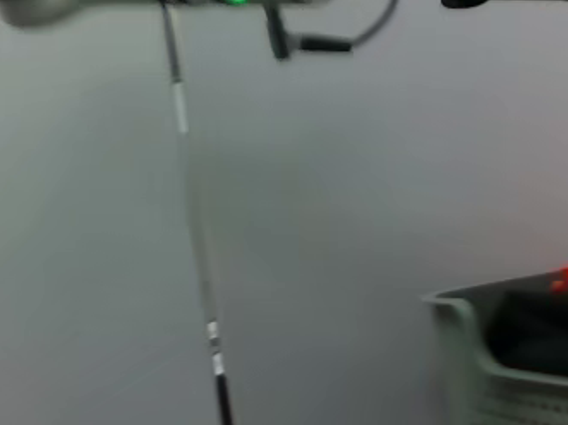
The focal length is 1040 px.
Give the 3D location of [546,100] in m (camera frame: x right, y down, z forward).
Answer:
(0.189, -0.081, 0.771)

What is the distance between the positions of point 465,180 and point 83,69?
283 millimetres

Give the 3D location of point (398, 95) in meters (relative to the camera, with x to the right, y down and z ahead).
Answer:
(0.081, -0.084, 0.745)

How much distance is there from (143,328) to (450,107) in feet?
0.882

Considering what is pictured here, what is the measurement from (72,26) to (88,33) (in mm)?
11

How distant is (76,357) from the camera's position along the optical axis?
0.698 metres

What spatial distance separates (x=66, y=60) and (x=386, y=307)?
0.931ft

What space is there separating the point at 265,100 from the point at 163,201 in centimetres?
10.0

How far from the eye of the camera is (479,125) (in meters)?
0.760

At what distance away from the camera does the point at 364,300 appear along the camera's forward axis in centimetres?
74.3

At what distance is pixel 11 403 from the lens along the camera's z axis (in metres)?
0.689

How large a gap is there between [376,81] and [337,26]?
4.8cm

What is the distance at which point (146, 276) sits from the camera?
2.321ft

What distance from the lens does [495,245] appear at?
766 millimetres

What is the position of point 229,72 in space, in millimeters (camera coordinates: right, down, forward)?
(-38, -97, 719)

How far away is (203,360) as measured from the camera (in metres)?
0.717

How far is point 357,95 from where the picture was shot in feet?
2.424

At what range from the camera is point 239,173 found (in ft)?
2.368
